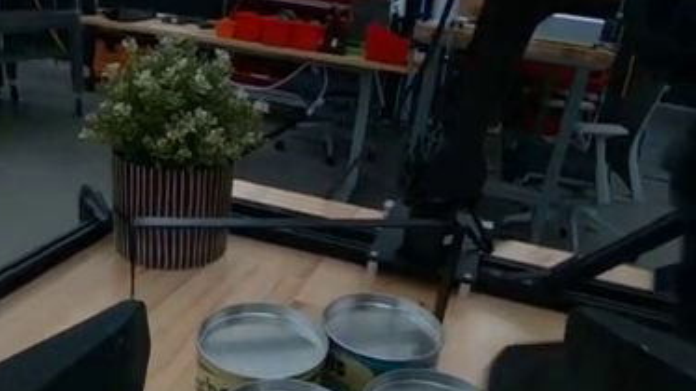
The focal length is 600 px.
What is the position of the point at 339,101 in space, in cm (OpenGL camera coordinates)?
(-5.7, 55.9, -365.8)

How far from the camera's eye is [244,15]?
329.7 centimetres

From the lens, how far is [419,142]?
66.6 centimetres

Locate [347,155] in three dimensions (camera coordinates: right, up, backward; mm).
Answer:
(-12, 241, -3727)

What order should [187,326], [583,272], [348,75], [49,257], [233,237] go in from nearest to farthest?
1. [187,326]
2. [49,257]
3. [583,272]
4. [233,237]
5. [348,75]

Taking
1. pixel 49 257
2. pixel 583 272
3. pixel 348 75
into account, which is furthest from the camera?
pixel 348 75

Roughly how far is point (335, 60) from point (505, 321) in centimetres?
256.9

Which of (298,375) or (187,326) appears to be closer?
(298,375)

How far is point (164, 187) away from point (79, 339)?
0.553m

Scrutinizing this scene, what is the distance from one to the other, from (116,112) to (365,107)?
284.7cm

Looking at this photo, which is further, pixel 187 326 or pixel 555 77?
pixel 555 77

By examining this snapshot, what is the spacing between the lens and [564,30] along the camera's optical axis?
2.586 m

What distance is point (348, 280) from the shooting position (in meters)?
0.689

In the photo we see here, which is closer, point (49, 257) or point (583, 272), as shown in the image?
point (49, 257)

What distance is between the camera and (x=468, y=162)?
2.069ft

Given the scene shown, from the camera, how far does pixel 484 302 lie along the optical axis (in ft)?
2.258

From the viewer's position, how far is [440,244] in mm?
707

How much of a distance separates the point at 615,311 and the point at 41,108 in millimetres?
4535

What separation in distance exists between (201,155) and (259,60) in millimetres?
3086

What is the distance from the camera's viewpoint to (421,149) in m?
0.649

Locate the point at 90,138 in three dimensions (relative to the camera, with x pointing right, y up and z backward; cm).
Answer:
(-27.1, 6.0, -62.2)

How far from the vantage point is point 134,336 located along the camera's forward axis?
94mm

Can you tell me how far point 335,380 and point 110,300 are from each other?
1.138 feet
